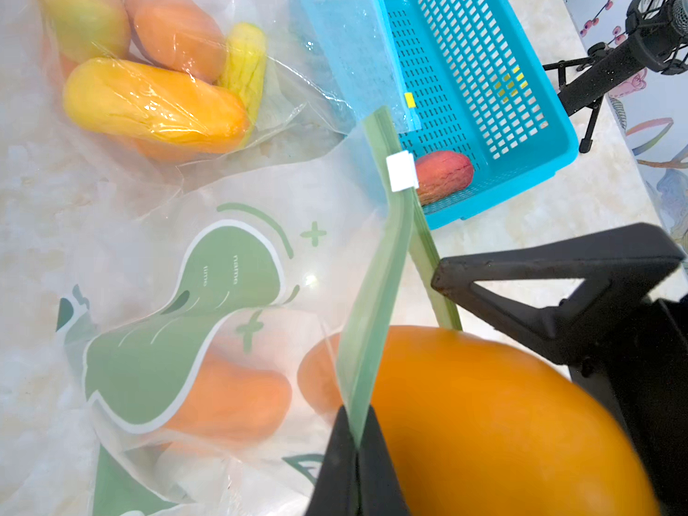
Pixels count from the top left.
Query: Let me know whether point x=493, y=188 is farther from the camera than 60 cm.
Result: no
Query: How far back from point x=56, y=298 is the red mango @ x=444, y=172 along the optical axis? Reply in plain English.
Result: The red mango @ x=444, y=172 is 7.1 cm farther back.
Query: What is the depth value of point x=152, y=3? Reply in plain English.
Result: The camera is 21.7 cm from point x=152, y=3.
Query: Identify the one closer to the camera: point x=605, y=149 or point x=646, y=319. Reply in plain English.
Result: Point x=646, y=319 is the nearer one.
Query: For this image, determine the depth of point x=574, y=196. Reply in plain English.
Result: Close to 48.2 cm.
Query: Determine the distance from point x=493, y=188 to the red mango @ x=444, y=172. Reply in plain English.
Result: 5.8 cm or so.
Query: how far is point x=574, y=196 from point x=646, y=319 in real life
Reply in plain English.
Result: About 47.2 cm apart.
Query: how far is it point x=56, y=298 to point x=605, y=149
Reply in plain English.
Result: Somewhere around 78.0 cm.
